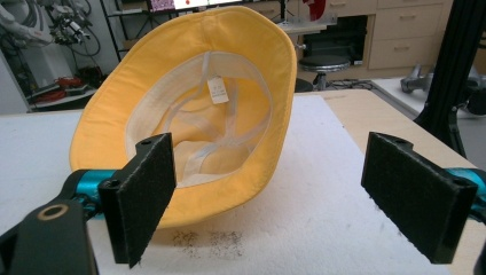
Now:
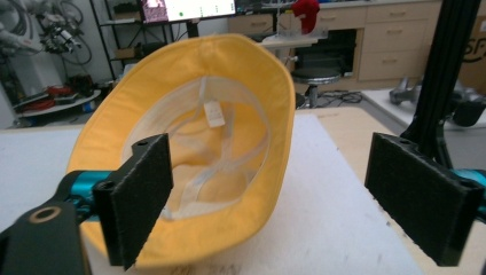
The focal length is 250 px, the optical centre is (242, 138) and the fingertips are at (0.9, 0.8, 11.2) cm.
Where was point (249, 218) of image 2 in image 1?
[249, 182]
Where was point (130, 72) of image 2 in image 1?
[133, 49]
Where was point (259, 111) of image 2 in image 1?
[261, 83]
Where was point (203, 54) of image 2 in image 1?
[206, 28]
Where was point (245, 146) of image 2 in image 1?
[249, 122]
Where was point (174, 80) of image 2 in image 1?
[177, 56]
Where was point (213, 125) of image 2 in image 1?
[217, 102]
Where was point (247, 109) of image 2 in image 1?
[250, 85]
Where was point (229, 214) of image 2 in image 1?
[230, 181]
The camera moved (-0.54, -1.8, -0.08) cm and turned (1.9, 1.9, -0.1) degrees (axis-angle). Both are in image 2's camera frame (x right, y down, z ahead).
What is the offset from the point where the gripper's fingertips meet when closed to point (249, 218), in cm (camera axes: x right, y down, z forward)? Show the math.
Same point in image 1: (249, 182)
Lens distortion: small
Corrected for the turn = (249, 182) rotated by (-1.9, -1.9, 0.1) degrees = (241, 191)
Shift in y = 191 − 218 = -27 px
Pixels from centre = 191 − 138 = 53 px
Depth = (focal length × move down − pixels from centre × move ahead) / shift = (250 × (-1.8) − 53 × (-0.08)) / (-27) = (-450 − (-4.24)) / (-27) = -445.76 / (-27) = 16.5 cm
Right of the camera = (x − centre x) × depth / focal length = (249 − 242) × 16.5 / 250 = 0.5 cm
Down from the camera = (y − centre y) × depth / focal length = (218 − 138) × 16.5 / 250 = 5.3 cm
From the fingertips = (right, down, depth) − fingertips = (0.5, 5.3, 16.5) − (0.9, 0.8, 11.2) = (-0.4, 4.5, 5.3) cm
Would closing now pinch that exact spot? no
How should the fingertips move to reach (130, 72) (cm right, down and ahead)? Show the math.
Same point in image 1: (133, 49)
Lens distortion: small, but the parallax is too slight for a reliable depth
Estimated depth ≈ 28.1 cm
Right of the camera = (x − centre x) × depth / focal length = (130 − 242) × 28.1 / 250 = -12.6 cm
Down from the camera = (y − centre y) × depth / focal length = (72 − 138) × 28.1 / 250 = -7.4 cm
From the fingertips = (right, down, depth) − fingertips = (-12.6, -7.4, 28.1) − (0.9, 0.8, 11.2) = (-13.5, -8.2, 16.9) cm
Would closing now pinch that exact spot? no
